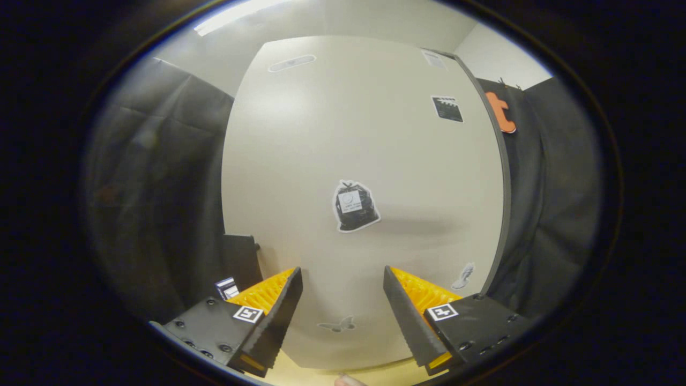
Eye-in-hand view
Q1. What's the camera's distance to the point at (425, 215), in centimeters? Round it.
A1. 14 cm

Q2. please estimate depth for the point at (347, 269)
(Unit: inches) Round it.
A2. 6 in

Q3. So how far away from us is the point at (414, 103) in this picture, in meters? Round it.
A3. 0.14 m

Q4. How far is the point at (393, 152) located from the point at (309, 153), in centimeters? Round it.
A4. 7 cm

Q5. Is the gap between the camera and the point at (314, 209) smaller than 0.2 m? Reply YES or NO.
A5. YES

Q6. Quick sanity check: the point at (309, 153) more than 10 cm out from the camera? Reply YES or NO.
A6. YES

